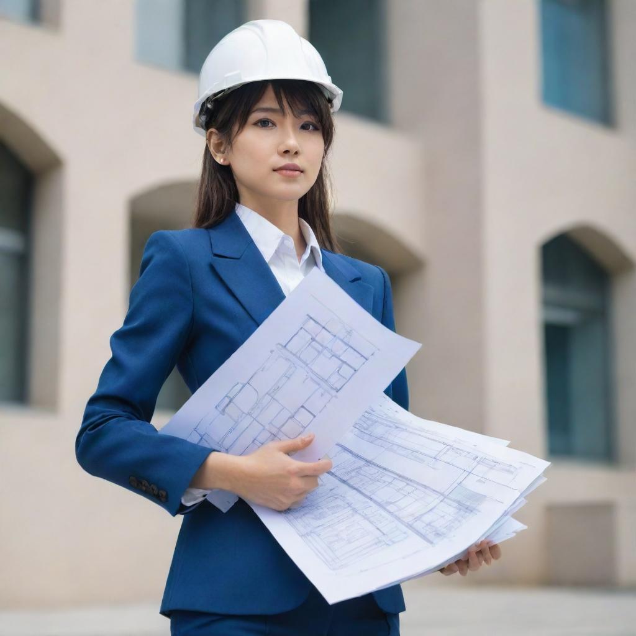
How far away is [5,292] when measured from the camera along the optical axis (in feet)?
23.9

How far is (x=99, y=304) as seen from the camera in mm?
7086

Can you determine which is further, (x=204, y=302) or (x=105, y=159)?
(x=105, y=159)

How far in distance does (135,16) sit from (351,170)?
7.17 feet

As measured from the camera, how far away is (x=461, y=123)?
364 inches

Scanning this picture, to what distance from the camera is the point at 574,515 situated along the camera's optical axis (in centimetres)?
885

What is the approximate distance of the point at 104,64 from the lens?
7.32m

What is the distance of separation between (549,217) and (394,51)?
7.03 ft

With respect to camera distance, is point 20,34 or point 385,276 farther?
point 20,34

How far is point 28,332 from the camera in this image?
7.27m

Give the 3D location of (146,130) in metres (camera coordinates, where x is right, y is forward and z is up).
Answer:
(-1.24, 7.54, 1.36)

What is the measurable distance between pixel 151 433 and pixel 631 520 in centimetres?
792

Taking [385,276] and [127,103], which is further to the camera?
[127,103]

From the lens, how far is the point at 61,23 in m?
7.14

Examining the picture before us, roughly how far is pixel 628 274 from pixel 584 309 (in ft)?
1.97

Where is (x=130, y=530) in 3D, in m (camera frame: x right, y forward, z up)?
(-1.26, 6.97, -1.43)

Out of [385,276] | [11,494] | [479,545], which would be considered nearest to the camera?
[479,545]

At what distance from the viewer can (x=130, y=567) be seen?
6.97 m

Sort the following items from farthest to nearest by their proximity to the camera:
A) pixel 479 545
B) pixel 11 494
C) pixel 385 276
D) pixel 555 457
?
pixel 555 457
pixel 11 494
pixel 385 276
pixel 479 545

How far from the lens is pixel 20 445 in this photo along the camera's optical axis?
6559 mm

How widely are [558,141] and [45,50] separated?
497cm

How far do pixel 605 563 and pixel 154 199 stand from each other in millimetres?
4705

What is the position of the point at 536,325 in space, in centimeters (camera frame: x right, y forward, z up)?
(197, 934, -6)
